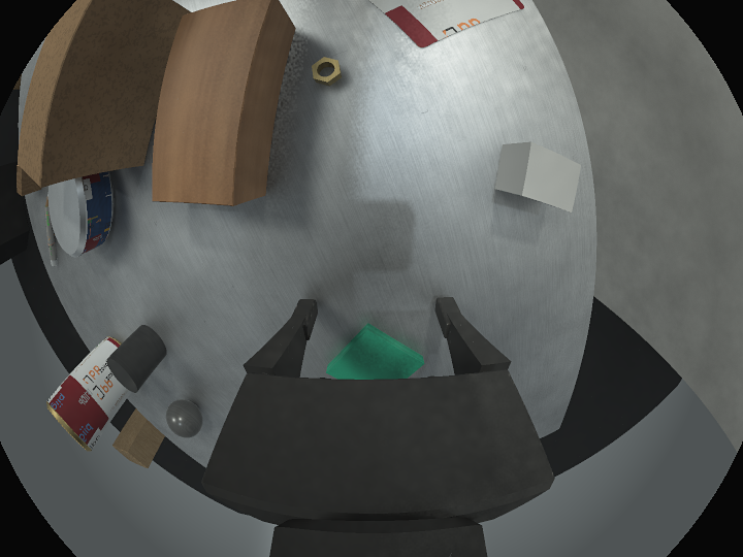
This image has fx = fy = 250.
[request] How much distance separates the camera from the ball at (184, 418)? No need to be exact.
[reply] About 172 mm.
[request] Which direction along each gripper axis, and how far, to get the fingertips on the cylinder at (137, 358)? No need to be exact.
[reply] Left by 191 mm, down by 39 mm, back by 32 mm.
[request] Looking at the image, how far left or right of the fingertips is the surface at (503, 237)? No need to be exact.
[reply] Right by 73 mm.
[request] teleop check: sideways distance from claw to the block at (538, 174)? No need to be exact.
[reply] Right by 72 mm.
